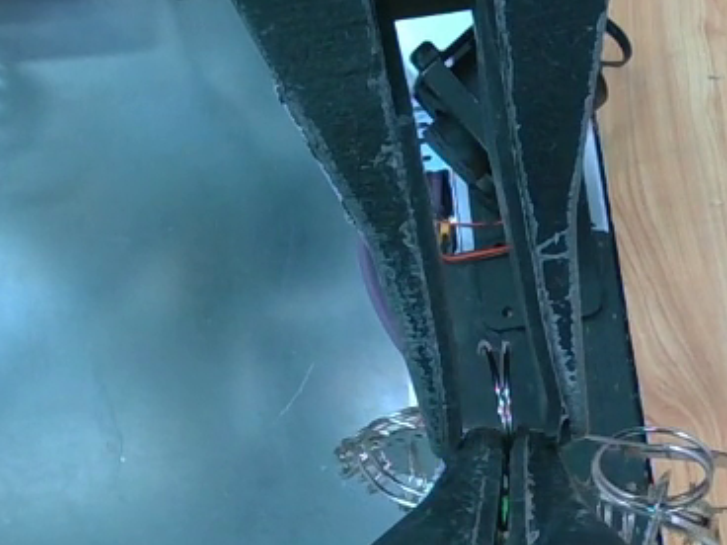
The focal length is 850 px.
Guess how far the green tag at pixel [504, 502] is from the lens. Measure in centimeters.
10.2 centimeters.

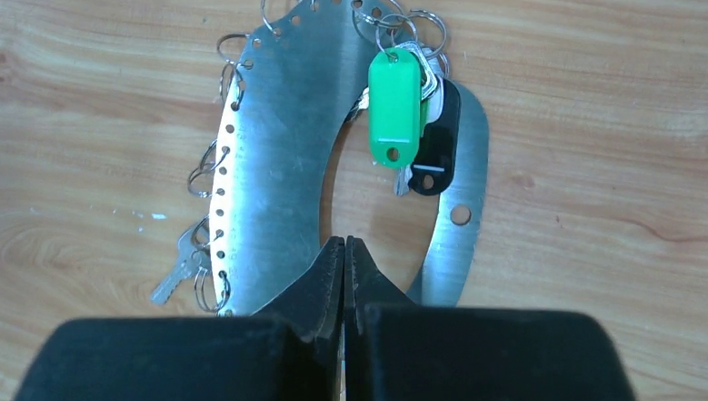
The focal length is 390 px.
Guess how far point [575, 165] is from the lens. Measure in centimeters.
16.1 centimeters.

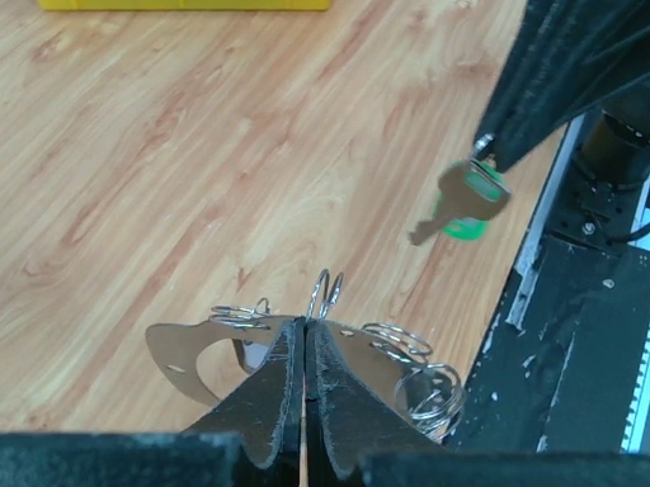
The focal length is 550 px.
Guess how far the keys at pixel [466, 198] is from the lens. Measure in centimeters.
19.7 centimeters.

